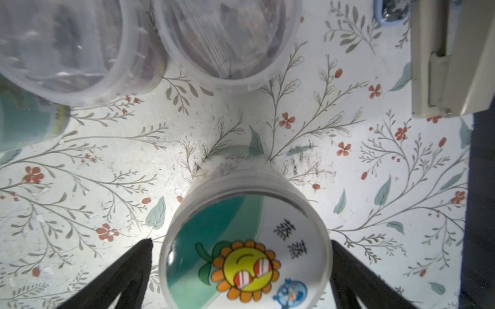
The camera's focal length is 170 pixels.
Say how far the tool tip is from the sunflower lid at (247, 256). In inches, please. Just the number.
0.8
